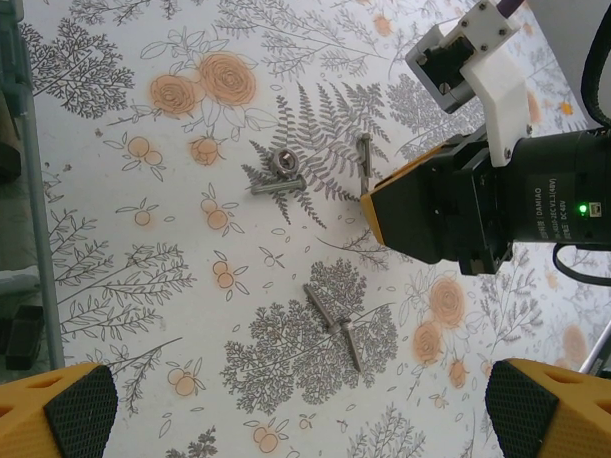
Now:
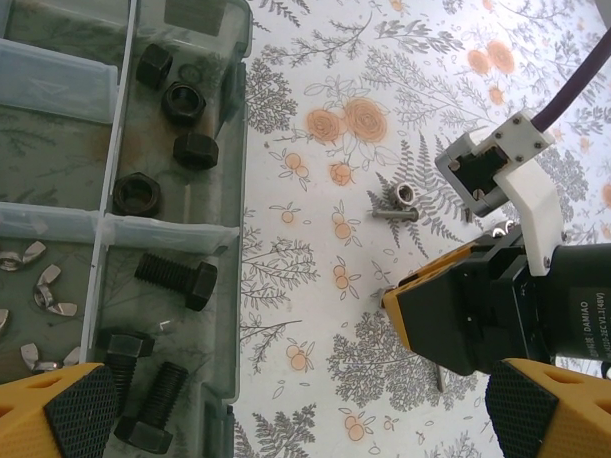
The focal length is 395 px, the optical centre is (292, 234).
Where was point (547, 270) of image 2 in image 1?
moved
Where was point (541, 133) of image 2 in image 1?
moved
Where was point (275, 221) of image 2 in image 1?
[127, 227]
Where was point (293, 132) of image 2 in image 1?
[133, 110]
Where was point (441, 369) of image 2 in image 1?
[356, 346]
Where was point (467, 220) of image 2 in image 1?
[366, 175]
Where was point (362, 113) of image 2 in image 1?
[222, 71]
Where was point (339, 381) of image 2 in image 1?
[239, 393]
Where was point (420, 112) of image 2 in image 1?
[295, 58]
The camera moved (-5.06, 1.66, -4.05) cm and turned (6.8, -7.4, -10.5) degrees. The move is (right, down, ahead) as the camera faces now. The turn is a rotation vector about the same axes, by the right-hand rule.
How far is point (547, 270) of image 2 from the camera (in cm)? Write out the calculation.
Same point in image 1: it moved, so can't triangulate
Depth by eye ≈ 18.4 cm
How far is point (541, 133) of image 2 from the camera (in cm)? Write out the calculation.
Same point in image 1: it moved, so can't triangulate
Depth by eye ≈ 17.4 cm
